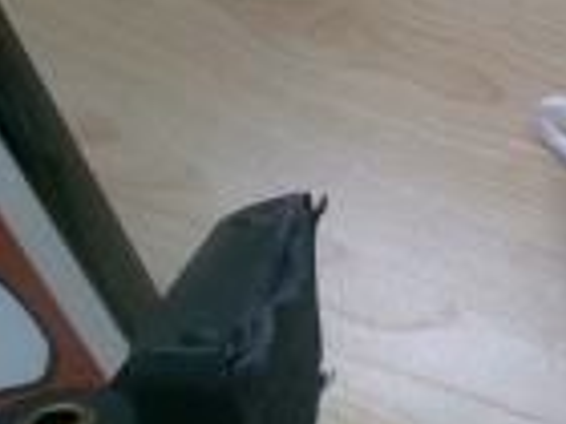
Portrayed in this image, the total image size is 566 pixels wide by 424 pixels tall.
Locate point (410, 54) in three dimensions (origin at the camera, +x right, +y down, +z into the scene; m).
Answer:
(0.035, -0.043, 0.240)

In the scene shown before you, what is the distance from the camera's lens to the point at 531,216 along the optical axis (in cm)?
20.4

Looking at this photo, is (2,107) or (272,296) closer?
(272,296)

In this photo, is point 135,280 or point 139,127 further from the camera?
point 139,127

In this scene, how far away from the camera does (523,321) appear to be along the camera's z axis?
0.631 ft

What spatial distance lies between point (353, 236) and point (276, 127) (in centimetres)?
4.3

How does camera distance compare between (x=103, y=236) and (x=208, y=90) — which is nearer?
(x=103, y=236)

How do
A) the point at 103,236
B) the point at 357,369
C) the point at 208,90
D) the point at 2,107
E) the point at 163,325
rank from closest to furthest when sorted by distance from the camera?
the point at 163,325
the point at 2,107
the point at 103,236
the point at 357,369
the point at 208,90

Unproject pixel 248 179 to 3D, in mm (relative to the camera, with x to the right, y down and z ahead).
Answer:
(-8, -9, 239)

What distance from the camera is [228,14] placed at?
0.894ft

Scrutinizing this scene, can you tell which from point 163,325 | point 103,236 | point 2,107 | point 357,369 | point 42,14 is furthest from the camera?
point 42,14

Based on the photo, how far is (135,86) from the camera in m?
0.271

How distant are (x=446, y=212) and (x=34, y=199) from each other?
0.095 metres

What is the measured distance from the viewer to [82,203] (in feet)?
0.568

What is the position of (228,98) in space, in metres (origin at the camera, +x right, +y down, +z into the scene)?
(-0.014, -0.032, 0.256)

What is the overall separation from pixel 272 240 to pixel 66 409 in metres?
0.027

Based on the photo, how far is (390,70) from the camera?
240mm

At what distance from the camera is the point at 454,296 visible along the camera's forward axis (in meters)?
0.201

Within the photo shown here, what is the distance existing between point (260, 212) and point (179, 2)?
0.197 m

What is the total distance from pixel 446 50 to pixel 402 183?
4.3 centimetres

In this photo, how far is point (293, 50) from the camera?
0.256 metres

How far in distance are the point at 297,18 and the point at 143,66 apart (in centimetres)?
4.8

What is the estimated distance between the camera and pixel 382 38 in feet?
0.810
